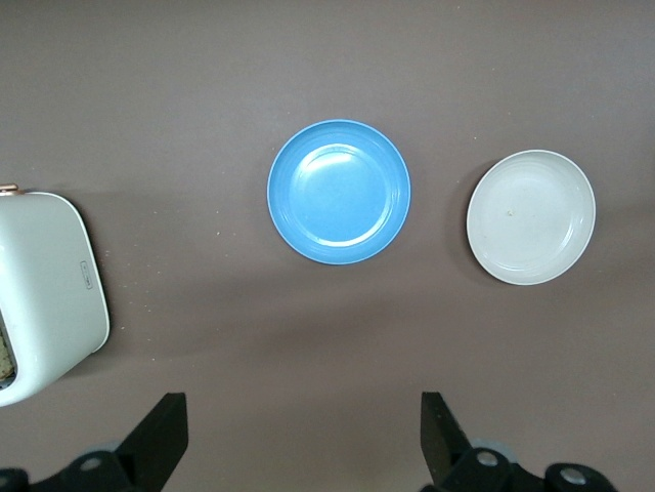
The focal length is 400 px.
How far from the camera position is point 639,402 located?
0.667 m

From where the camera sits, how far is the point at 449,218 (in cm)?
58.8

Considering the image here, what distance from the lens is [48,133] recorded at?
0.524 meters

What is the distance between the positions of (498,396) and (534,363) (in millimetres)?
79

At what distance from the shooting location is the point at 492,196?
58.2cm

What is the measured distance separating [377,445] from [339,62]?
58.5cm

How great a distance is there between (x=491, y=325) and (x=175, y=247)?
493 mm

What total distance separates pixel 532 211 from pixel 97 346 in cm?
65.5

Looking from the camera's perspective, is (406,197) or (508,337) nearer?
(406,197)

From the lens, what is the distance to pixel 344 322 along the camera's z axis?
23.68 inches

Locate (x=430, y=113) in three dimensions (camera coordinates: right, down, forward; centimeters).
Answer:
(14.1, -19.5, 56.2)

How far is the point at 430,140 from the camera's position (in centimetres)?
56.8

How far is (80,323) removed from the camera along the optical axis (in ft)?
1.597

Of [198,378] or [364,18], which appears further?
[198,378]

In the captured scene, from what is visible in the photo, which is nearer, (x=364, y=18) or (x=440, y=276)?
(x=364, y=18)

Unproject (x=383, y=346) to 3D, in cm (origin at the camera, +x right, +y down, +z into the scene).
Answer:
(8.1, 14.9, 61.3)

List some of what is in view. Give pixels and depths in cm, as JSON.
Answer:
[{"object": "beige plate", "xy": [531, 217], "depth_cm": 59.2}, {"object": "toaster", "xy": [46, 297], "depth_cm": 43.3}, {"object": "blue plate", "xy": [339, 193], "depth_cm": 56.2}]

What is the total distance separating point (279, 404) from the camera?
61.4cm
